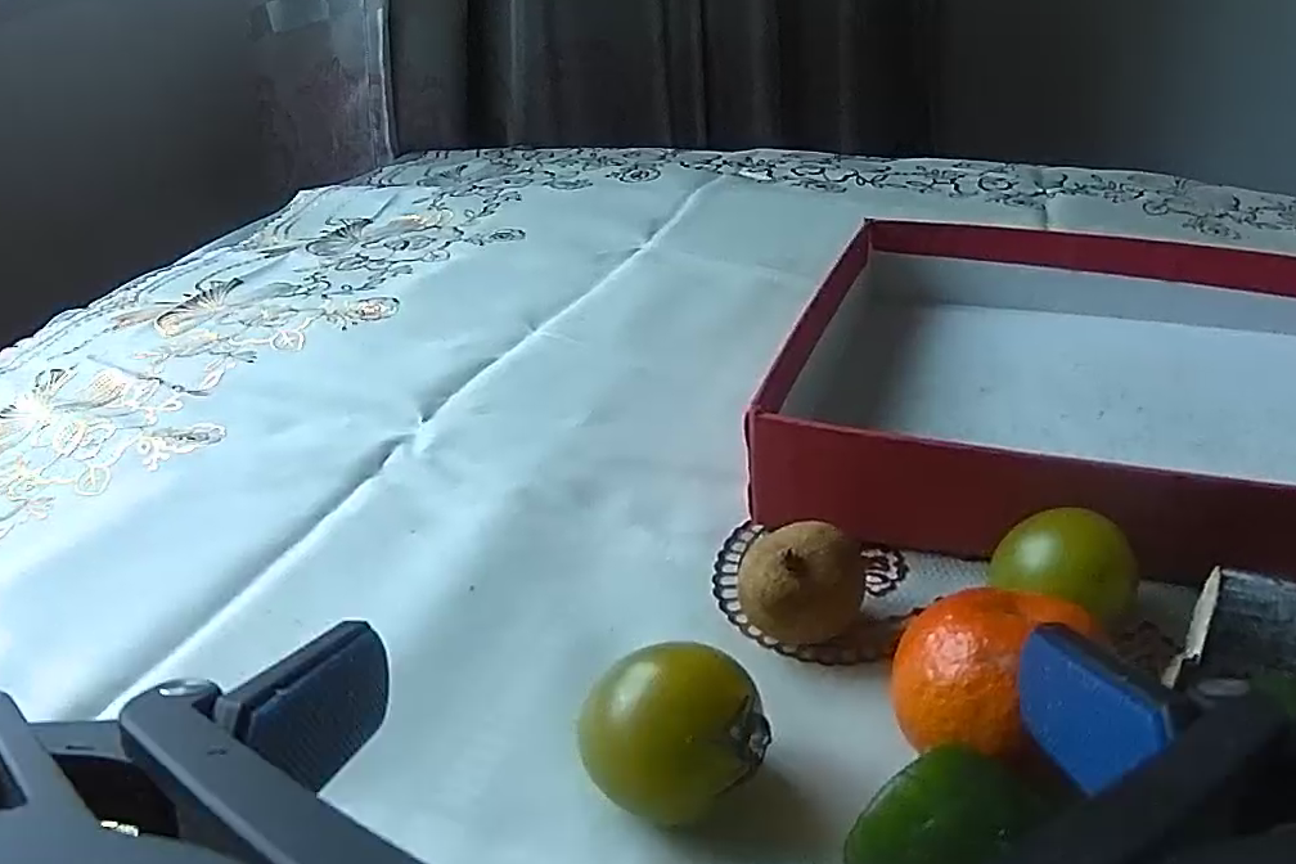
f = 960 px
1. If the sugarcane chunk drifted to the right in the image and the brown dried fruit seen at 804,583 didn't move, would the two get closer horizontally?
no
2. If I poke the sugarcane chunk on its left side, will it slide toward the centre of the photo?
no
3. To push the shallow red box seen at 1183,529 out of the shot without it ever being centred, should the camera turn left or right?
left
